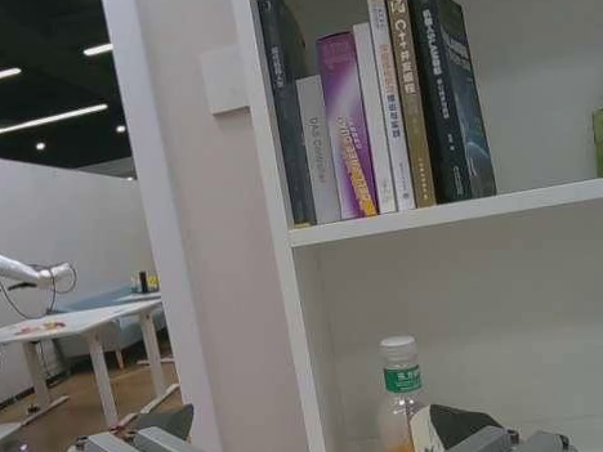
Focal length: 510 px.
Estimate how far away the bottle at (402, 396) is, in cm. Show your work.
Actual span ≈ 4.1 cm
Edges: (387, 396), (423, 396)
Span in pixels = 423 - 387 = 36 px
Distance = focal length · actual span / span in pixels = 510 · 4.1 / 36 = 58.1 cm
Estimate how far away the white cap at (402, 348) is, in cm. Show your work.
Actual span ≈ 4.1 cm
Edges: (380, 348), (416, 348)
Span in pixels = 416 - 380 = 36 px
Distance = focal length · actual span / span in pixels = 510 · 4.1 / 36 = 58.1 cm
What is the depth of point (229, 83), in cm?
75.8
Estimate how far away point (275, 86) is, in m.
0.56
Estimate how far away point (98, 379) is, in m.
3.20
